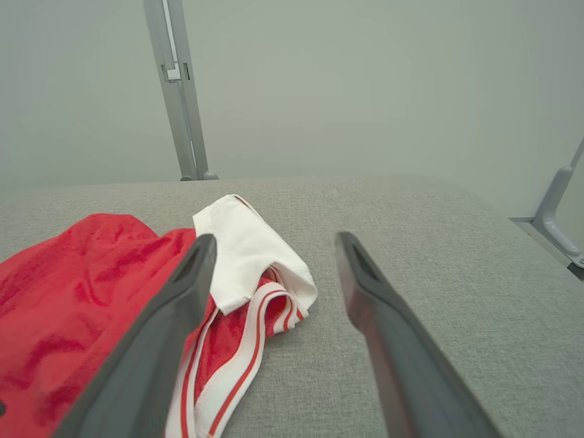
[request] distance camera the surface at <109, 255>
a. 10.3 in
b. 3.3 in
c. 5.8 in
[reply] a
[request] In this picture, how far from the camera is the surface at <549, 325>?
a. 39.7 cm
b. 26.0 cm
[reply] b
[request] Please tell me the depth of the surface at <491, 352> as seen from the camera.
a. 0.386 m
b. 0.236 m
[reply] b
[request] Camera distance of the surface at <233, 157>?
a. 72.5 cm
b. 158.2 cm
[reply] a
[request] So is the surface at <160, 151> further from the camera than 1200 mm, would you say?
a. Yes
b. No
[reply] b
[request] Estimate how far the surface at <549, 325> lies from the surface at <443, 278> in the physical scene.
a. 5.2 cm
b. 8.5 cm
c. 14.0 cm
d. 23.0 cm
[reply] b
